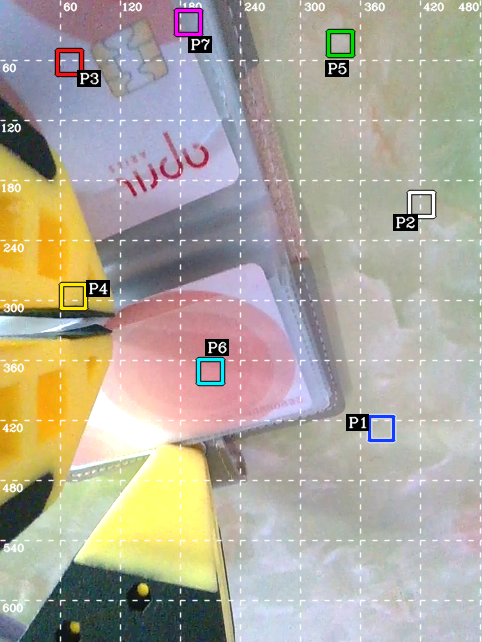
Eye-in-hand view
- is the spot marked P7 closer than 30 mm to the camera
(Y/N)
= N.
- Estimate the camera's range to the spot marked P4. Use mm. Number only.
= 69
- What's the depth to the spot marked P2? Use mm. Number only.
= 100
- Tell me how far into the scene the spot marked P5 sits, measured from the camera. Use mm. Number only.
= 80
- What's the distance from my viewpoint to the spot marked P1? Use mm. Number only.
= 146
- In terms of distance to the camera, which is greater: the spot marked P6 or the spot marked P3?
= spot marked P6
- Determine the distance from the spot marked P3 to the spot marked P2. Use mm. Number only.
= 83
